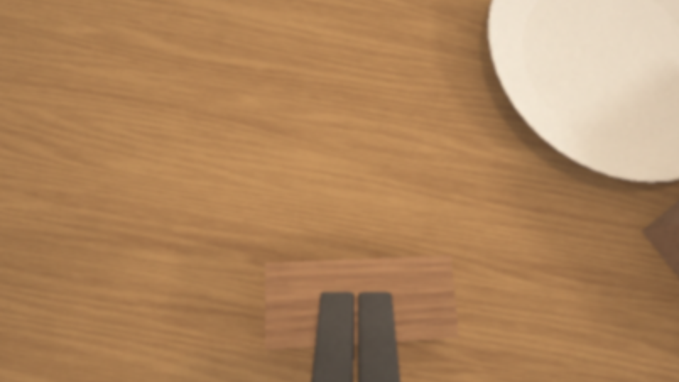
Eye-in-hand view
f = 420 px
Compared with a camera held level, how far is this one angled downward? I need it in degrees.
Around 76 degrees.
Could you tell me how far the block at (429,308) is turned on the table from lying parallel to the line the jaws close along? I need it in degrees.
Around 3 degrees.
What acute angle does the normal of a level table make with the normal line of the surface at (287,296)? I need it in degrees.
Around 0 degrees.
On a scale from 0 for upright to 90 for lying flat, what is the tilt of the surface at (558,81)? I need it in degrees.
Around 90 degrees.
